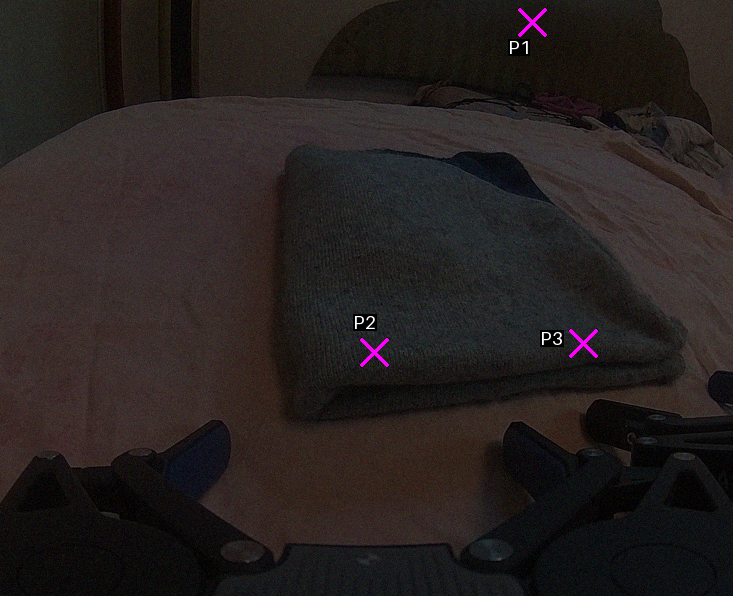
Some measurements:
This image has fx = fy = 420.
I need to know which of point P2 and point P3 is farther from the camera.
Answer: Point P3.
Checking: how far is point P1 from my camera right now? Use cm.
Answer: 126.0 cm.
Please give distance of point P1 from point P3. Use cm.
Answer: 161.7 cm.
